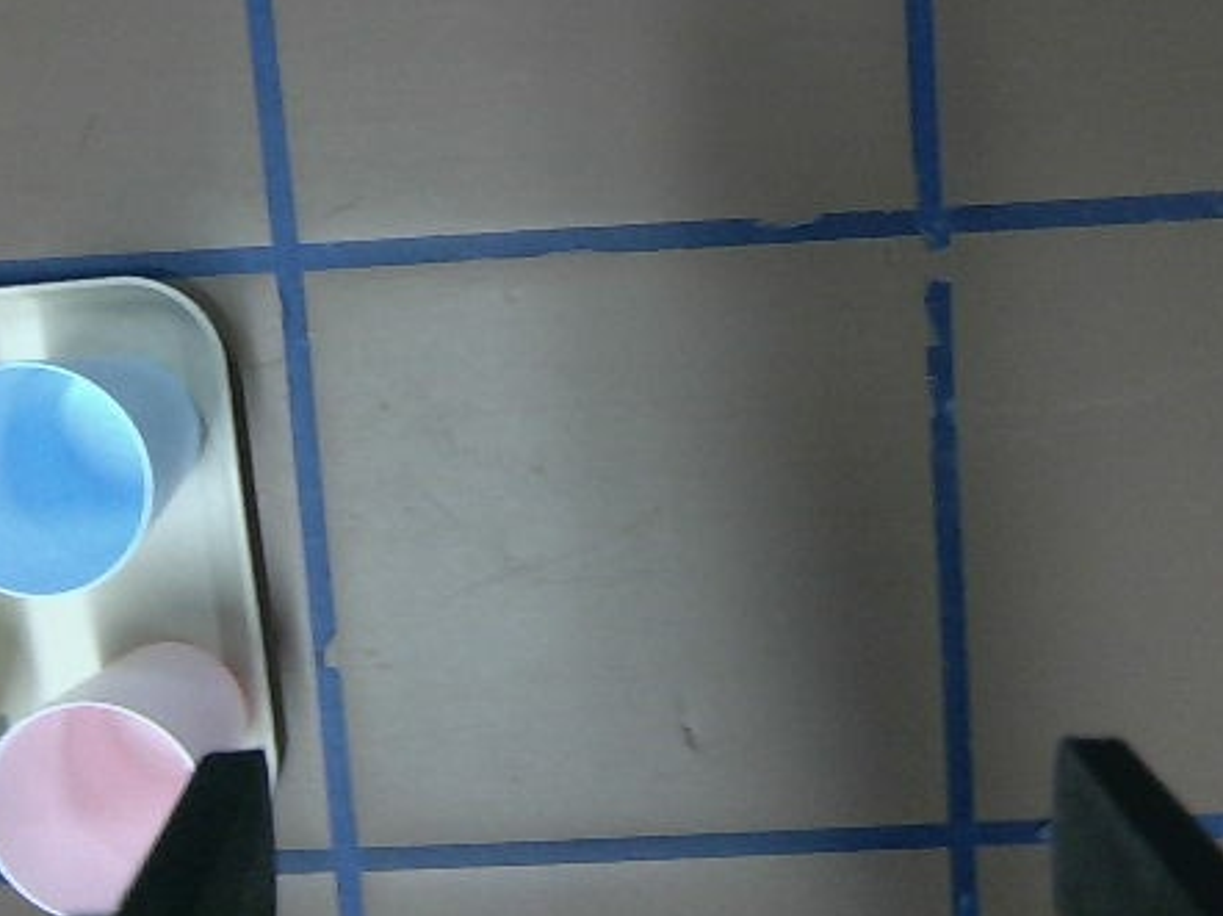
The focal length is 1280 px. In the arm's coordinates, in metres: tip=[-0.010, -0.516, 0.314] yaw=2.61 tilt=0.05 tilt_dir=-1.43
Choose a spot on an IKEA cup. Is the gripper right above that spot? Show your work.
IKEA cup: at (45, 460)
Where the gripper would land: (623, 401)
Error right in the picture ~ -0.211 m
Error up in the picture ~ -0.016 m
Picture right, in the arm's axes = (cos(yaw), sin(yaw)) = (cos(2.61), sin(2.61)) = (-0.862, 0.507)
Picture up, in the arm's axes = (-sin(yaw), cos(yaw)) = (-0.507, -0.862)
Move = error right * picture right + error up * picture up = -0.211 * (-0.862, 0.507) + (-0.016) * (-0.507, -0.862) = (0.190, -0.093) m
Target = tip + move = (-0.010, -0.516) + (0.190, -0.093) = (0.180, -0.609) m
Length of the move = sqrt(0.190**2 + (-0.093)**2) = 0.212 m
Lined up (within 0.02 m)? 0.212 >= 0.02, so no
